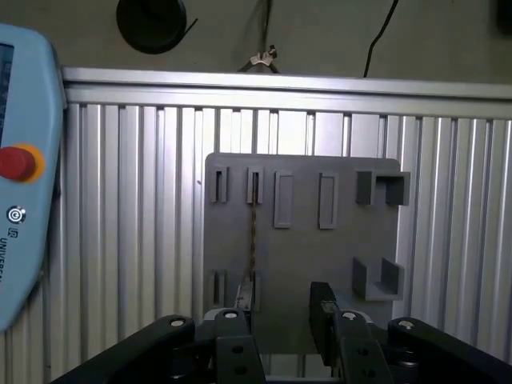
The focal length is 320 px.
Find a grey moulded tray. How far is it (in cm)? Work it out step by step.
Position in the image: (328, 210)
Edges: (301, 353), (308, 157)
Apparent size = sqrt((308 - 301)**2 + (353 - 157)**2) = 196 px
Physical size ~ 21.4 cm
Depth = focal length * physical size / apparent size = 320 * 21.4 / 196 = 34.9 cm
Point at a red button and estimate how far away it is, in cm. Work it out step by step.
Position in the image: (17, 160)
Edges: (18, 148), (18, 180)
Apparent size = 180 - 148 = 32 px
Physical size ~ 2.8 cm
Depth = focal length * physical size / apparent size = 320 * 2.8 / 32 = 28.0 cm
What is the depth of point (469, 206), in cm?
34.8
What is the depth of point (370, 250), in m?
0.341
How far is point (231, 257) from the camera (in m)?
0.334
